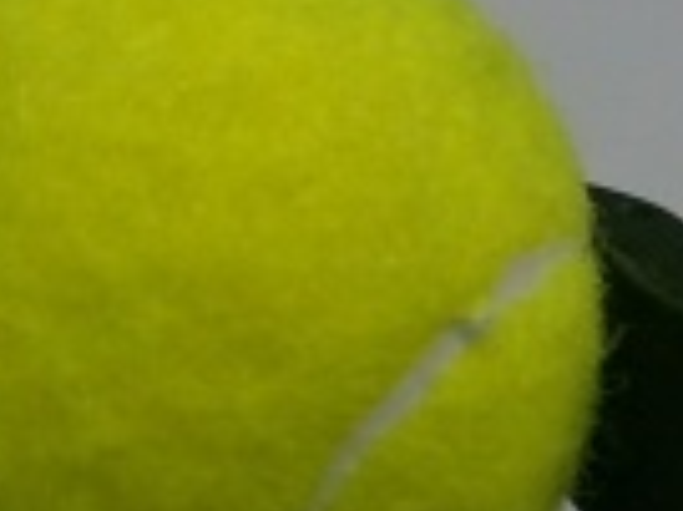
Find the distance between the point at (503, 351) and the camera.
Approximately 7.4 cm.
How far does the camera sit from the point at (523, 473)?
Approximately 7.6 cm.
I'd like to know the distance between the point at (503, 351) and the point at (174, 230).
Approximately 2.2 cm.
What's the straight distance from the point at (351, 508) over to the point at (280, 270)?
Approximately 1.5 cm.
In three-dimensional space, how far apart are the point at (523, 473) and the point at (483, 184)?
Approximately 1.9 cm.
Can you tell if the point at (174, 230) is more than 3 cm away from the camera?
Yep.
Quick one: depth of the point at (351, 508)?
Approximately 7.0 cm.
